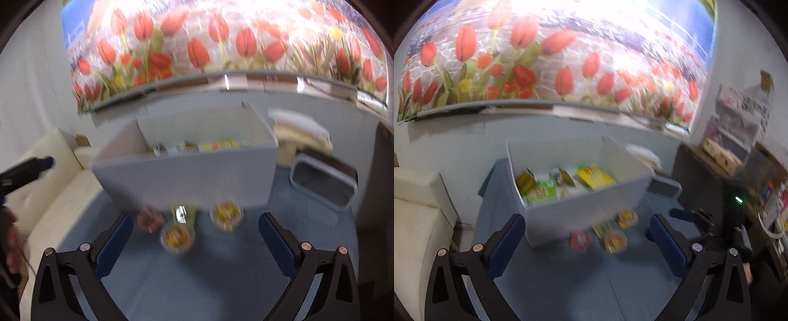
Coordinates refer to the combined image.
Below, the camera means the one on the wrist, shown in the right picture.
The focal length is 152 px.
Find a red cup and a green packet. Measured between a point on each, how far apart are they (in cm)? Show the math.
Red cup: at (580, 241), depth ≈ 24.9 cm
Green packet: at (540, 194), depth ≈ 33.4 cm
Difference in the image plane ≈ 11.9 cm
Depth difference = 33.4 − 24.9 = 8.5 cm
Distance = √(difference in the image plane² + depth difference²) = √(11.9² + 8.5²) = 14.6 cm
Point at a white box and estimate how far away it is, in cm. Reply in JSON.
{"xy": [583, 212], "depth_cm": 25.2}
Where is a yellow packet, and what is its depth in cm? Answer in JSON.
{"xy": [594, 174], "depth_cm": 41.5}
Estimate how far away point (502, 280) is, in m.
0.170
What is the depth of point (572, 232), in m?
0.277
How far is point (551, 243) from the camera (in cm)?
25.9
